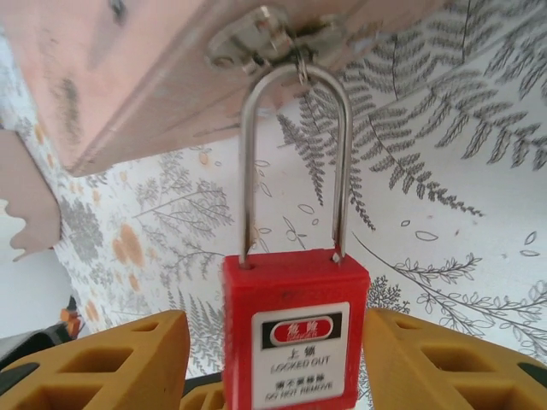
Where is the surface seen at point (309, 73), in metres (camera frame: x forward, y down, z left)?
(0.077, -0.030, -0.008)

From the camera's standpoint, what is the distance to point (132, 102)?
3.51 inches

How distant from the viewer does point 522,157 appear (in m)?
0.106

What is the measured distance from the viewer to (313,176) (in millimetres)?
164

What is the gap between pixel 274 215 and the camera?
191 mm

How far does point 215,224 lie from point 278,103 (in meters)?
0.108

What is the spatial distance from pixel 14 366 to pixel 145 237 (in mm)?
268

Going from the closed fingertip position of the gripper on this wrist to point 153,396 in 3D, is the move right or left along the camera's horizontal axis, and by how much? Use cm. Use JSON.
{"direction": "left", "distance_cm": 2.6}

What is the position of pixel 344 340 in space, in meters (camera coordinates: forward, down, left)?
(0.088, 0.036, -0.018)

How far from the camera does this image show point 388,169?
0.451ft

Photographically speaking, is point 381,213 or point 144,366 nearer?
point 144,366

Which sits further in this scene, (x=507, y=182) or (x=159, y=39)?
(x=507, y=182)

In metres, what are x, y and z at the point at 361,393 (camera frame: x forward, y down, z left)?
(0.187, 0.106, -0.049)

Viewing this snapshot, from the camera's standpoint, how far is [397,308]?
15.5cm

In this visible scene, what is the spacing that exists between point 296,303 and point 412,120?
0.276ft

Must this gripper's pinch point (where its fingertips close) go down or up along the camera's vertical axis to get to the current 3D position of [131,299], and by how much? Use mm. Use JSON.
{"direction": "down", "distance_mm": 81}

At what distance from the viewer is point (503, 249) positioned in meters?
0.118

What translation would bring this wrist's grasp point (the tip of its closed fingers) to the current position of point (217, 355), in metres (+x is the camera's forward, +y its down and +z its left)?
(0.201, 0.099, 0.051)

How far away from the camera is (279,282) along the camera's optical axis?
81 mm

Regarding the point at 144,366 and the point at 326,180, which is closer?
the point at 144,366

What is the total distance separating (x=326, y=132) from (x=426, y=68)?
0.049m

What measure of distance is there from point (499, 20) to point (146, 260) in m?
0.326

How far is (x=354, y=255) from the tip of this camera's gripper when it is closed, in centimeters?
7.9

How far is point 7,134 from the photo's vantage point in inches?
20.46

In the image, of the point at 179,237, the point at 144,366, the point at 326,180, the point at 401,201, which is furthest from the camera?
the point at 179,237

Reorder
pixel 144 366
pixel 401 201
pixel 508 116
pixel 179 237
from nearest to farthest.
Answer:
pixel 144 366, pixel 508 116, pixel 401 201, pixel 179 237

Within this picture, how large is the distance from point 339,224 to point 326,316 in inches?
0.97
